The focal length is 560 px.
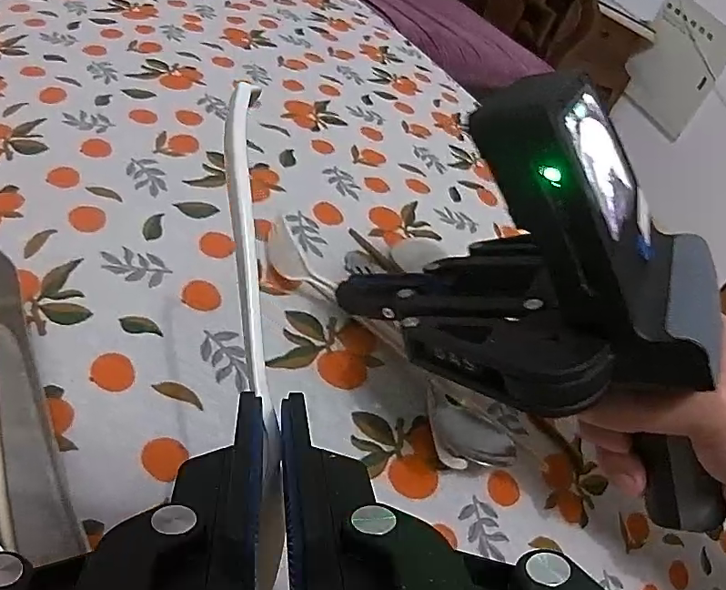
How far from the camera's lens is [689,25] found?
1.418m

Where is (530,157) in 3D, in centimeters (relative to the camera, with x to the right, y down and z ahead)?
(5.3, -4.1, 16.4)

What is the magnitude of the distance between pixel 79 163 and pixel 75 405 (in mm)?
172

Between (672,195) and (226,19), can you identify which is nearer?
(226,19)

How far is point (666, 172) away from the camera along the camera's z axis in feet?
5.370

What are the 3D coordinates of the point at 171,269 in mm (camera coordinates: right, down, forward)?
(-103, -14, 290)

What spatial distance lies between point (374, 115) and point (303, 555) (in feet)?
1.520

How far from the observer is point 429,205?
1.409 feet

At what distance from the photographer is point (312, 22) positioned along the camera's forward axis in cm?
60.8

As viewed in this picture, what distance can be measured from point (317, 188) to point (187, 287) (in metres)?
0.136

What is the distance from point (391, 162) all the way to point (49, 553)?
14.68 inches

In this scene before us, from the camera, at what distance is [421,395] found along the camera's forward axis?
0.996 feet

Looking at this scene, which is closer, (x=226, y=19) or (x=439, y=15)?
(x=226, y=19)

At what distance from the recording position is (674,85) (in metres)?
1.527

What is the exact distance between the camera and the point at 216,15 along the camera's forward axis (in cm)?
53.4

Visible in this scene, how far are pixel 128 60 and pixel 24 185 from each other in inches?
7.28

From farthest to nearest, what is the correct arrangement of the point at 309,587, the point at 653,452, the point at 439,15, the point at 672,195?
the point at 672,195 → the point at 439,15 → the point at 653,452 → the point at 309,587

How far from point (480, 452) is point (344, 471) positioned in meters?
0.184

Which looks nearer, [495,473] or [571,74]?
[571,74]

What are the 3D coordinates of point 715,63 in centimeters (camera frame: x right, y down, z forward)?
(113.9, -68.8, 139.2)

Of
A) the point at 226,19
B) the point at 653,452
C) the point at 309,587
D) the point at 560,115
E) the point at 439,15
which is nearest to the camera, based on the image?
the point at 309,587

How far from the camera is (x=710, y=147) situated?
4.869 feet

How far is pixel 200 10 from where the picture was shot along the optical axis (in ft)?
1.726
